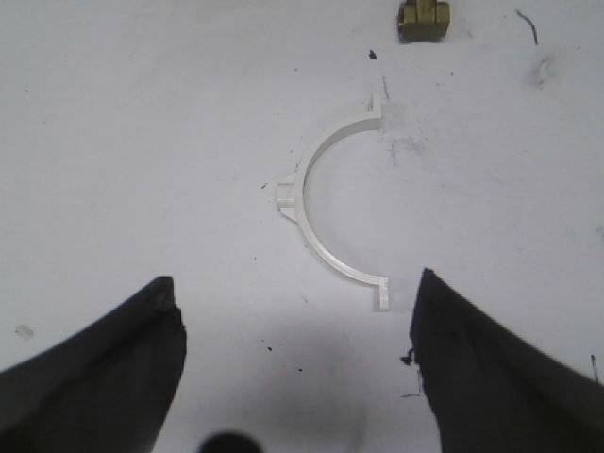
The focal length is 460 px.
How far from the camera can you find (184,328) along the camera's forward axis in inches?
4.67

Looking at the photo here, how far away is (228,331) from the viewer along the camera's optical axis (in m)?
0.302

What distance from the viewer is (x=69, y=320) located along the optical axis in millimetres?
303

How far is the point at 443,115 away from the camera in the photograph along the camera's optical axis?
1.127 feet

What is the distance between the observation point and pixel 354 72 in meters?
0.354

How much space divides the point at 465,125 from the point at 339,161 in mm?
97

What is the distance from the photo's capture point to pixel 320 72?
0.354 m

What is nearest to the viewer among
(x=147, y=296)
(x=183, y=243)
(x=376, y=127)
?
(x=147, y=296)

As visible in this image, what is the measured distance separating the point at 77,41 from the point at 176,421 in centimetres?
28.5

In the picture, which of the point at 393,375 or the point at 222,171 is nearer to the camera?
the point at 393,375

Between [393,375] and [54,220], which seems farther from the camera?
[54,220]

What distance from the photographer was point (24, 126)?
0.339m

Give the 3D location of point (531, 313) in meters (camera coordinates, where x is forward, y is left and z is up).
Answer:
(0.306, -0.150, -0.071)

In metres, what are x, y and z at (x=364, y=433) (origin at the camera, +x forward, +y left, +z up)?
(0.286, -0.038, -0.140)

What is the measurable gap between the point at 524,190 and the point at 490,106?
6.7 centimetres

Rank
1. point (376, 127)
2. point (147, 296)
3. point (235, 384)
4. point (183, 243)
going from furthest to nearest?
1. point (376, 127)
2. point (183, 243)
3. point (235, 384)
4. point (147, 296)

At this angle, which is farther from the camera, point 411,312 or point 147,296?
point 411,312

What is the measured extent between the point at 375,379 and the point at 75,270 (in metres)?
0.210

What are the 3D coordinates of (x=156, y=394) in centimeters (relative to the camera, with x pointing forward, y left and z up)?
(10.1, 3.2, -4.1)

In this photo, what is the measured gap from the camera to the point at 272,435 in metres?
0.285

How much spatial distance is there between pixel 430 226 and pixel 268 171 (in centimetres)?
12.1

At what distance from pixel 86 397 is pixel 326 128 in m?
0.286

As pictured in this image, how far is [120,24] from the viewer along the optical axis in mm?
363
